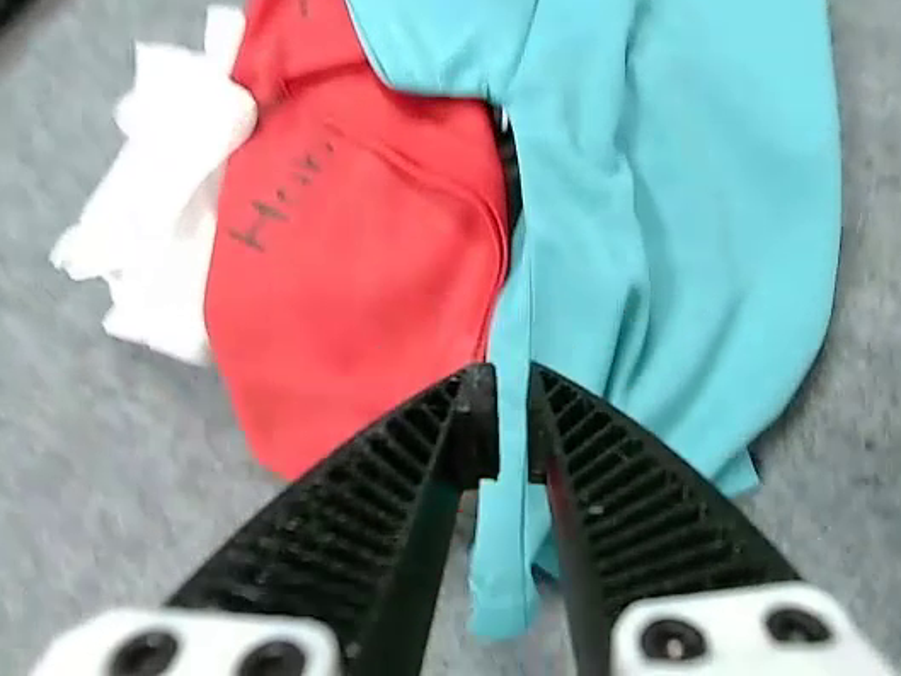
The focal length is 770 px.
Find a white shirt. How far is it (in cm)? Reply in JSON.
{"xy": [162, 200], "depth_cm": 31.3}
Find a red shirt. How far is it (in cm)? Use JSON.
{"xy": [358, 251], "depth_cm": 28.5}
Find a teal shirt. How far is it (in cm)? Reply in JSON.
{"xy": [682, 150], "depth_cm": 29.3}
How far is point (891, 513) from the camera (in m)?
0.279
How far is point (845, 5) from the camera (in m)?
0.334
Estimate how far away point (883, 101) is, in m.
0.320
